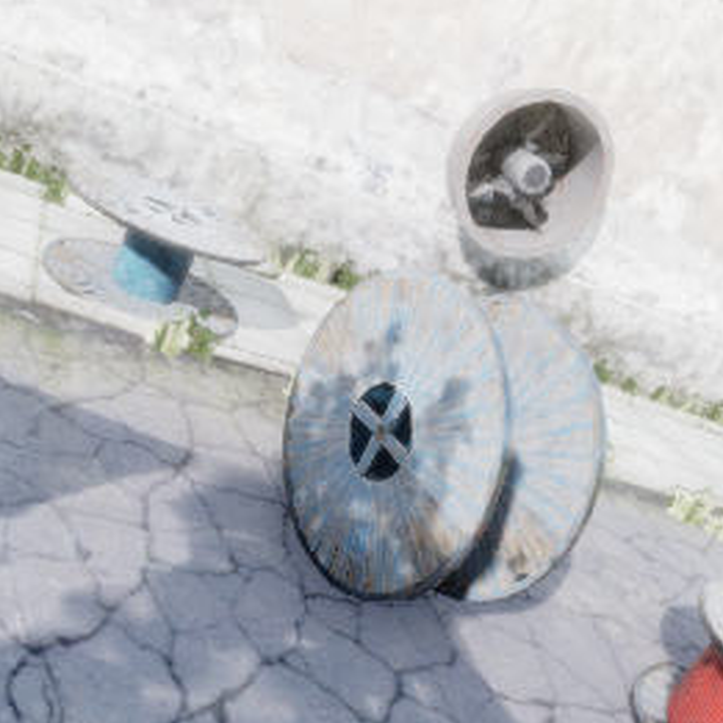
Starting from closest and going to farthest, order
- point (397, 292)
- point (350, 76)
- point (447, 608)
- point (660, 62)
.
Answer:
point (397, 292) < point (447, 608) < point (350, 76) < point (660, 62)

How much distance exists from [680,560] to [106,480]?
5.96 meters

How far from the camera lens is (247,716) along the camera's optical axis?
4373 mm

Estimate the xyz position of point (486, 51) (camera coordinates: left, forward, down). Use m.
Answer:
(-1.54, 11.62, -3.93)

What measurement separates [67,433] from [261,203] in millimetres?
6309

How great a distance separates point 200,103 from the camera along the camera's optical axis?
1092 centimetres

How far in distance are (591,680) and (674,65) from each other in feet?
30.0

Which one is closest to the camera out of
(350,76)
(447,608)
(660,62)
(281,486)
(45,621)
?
(45,621)

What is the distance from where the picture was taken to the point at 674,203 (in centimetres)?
1340

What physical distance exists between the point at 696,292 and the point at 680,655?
830 centimetres

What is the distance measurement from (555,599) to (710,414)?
902 cm

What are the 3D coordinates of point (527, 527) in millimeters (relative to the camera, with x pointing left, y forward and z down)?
(-1030, 5649, 1065)

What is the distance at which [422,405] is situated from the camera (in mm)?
5349

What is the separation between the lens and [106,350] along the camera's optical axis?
291 inches

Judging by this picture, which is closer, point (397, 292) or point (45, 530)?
point (45, 530)

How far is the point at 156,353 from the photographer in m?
7.80

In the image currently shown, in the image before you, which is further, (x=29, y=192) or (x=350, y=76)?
(x=350, y=76)

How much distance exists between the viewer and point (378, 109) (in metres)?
11.6

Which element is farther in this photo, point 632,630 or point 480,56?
point 480,56

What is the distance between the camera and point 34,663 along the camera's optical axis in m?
4.04

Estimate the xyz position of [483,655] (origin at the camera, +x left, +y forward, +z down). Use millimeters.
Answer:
(-785, 5850, 1954)

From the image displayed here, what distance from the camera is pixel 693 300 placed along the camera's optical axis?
14288 mm

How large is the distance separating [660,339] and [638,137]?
11.1ft
